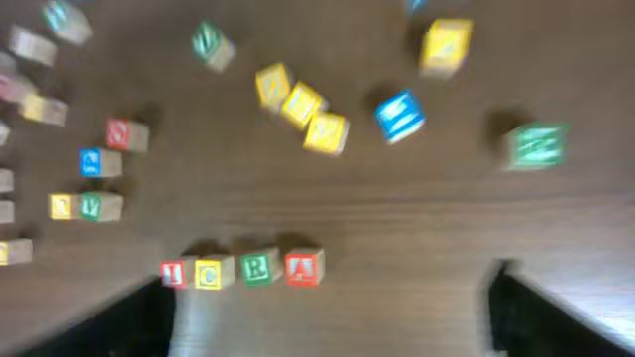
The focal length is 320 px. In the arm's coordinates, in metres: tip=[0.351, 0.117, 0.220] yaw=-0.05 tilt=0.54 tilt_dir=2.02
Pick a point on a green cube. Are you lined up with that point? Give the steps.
Green cube: pixel (534, 140)
Going straight down, the gripper lands at: (380, 222)
Offset right in the image ≈ 0.124 m
Offset up in the image ≈ 0.071 m
Image right, in the arm's axes = (cos(yaw), sin(yaw)) = (cos(-0.05), sin(-0.05)) = (0.999, -0.050)
Image up, in the arm's axes = (-sin(yaw), cos(yaw)) = (0.050, 0.999)
Move = offset right · image right + offset up · image up = 0.124 · (0.999, -0.050) + 0.071 · (0.050, 0.999) = (0.127, 0.065) m
Goal = tip + move = (0.351, 0.117) + (0.127, 0.065) = (0.478, 0.182) m
Distance to move = √(0.127² + 0.065²) = 0.143 m
Lined up (within 0.02 m)? 0.143 ≥ 0.02, so no
